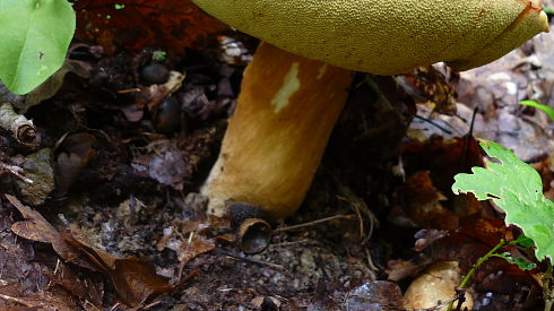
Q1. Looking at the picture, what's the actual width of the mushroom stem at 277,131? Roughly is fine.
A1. 5 centimetres

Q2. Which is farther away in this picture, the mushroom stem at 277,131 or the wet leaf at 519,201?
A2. The mushroom stem

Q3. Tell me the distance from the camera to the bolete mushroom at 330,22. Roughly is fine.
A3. 29 centimetres

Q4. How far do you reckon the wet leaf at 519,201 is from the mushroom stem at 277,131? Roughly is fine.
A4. 13 centimetres

